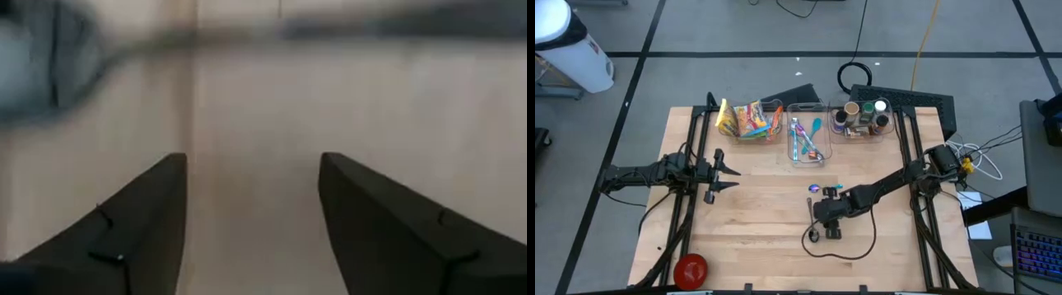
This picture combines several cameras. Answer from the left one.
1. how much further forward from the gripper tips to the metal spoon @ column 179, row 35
Approximately 17 millimetres.
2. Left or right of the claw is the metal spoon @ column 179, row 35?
Left.
